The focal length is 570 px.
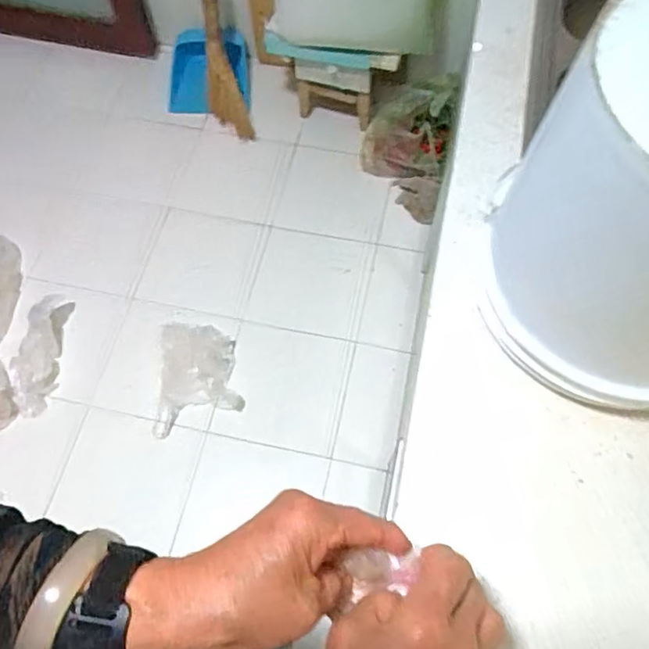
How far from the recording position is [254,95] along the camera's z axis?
5.802 ft

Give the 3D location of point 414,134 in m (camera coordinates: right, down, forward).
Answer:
(0.254, -0.535, 1.606)

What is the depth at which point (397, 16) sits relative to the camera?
1427mm

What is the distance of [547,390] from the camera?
54.0 cm

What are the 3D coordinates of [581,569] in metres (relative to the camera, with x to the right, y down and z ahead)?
(0.213, 0.203, 0.475)

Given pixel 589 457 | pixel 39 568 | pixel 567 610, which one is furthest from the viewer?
pixel 589 457

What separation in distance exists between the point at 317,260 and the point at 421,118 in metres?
0.493

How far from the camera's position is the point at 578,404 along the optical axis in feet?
1.737

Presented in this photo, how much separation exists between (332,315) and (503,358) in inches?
38.44

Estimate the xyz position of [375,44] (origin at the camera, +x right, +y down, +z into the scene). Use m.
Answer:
(0.132, -0.725, 1.478)

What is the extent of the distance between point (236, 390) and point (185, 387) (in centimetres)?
12.4

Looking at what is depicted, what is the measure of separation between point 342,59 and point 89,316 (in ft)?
3.166

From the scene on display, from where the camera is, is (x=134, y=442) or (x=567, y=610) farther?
(x=134, y=442)

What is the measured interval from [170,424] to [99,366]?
0.253m

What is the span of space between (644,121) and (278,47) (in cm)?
133.2

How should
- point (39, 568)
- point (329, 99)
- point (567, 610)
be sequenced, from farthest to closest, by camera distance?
point (329, 99) > point (567, 610) > point (39, 568)

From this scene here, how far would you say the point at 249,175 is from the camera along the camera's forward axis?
177.0 cm

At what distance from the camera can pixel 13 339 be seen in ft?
5.248

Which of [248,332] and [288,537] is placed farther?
[248,332]

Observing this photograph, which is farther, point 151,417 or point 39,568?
point 151,417

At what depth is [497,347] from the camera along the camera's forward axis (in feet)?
1.854

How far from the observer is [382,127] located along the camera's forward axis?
5.352ft

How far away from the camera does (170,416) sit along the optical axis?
1385 mm
